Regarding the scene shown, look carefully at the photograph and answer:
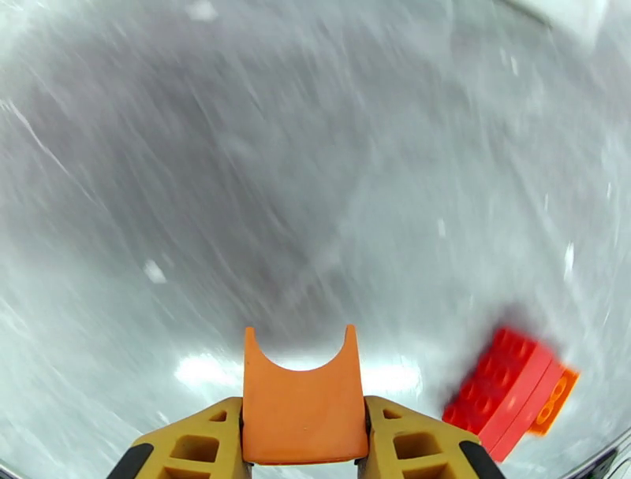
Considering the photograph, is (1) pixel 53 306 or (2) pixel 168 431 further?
(1) pixel 53 306

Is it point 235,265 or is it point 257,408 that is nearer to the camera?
point 257,408

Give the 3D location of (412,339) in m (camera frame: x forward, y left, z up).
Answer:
(0.146, -0.050, -0.043)

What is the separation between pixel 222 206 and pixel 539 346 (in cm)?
16.0

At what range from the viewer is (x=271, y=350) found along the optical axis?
140 millimetres

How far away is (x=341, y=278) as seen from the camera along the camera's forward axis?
140 millimetres

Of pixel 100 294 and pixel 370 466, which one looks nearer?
pixel 370 466

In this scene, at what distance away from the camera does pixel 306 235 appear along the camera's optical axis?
13.7 centimetres

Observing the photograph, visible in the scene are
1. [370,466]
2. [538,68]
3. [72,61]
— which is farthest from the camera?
[538,68]

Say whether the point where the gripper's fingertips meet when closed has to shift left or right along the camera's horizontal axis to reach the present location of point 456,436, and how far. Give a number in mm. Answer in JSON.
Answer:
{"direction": "right", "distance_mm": 33}

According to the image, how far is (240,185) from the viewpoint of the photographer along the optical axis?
5.24 inches

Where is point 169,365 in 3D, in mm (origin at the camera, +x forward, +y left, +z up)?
(137, 63, -54)

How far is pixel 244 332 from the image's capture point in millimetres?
138

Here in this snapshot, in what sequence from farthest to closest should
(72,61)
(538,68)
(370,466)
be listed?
(538,68)
(72,61)
(370,466)

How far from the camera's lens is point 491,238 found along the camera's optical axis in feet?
0.479

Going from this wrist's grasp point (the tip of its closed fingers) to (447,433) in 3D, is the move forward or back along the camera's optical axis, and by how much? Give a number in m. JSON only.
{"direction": "back", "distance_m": 0.027}

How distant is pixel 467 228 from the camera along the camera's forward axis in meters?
0.144

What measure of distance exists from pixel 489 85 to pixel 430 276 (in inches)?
4.32

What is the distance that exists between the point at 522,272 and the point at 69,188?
237 mm

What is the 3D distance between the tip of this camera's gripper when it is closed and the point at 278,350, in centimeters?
5.2

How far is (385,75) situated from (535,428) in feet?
0.707

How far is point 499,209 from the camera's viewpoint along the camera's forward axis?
5.71 inches

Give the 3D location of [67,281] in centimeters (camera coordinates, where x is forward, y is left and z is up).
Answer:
(12.8, 11.7, -1.6)

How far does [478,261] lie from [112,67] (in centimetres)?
20.6

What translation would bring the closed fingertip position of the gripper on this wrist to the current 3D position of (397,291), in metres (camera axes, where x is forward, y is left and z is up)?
(0.053, -0.039, 0.029)

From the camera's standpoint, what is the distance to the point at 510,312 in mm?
151

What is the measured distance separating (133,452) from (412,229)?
0.133 m
